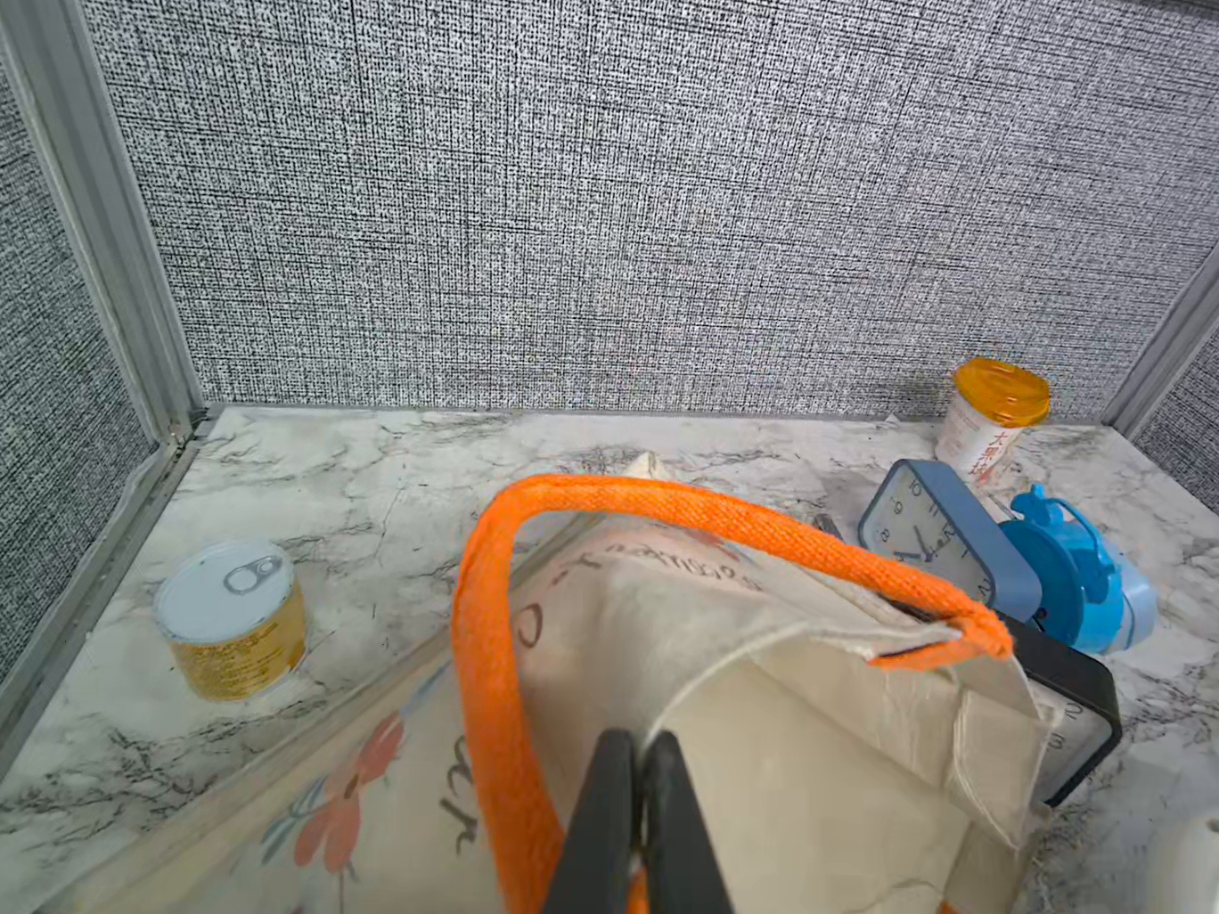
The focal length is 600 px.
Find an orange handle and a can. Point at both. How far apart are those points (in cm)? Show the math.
Orange handle: pixel (527, 836), depth ≈ 9.1 cm
Can: pixel (229, 605), depth ≈ 36.2 cm
Offset across the image ≈ 23.0 cm
Depth offset = 36.2 − 9.1 = 27.1 cm
Distance = √(offset across the image² + depth offset²) = √(23.0² + 27.1²) = 35.5 cm
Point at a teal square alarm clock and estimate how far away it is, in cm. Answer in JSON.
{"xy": [930, 527], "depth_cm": 48.3}
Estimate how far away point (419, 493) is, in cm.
53.3
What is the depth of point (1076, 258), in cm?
71.1
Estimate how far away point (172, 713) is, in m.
0.366
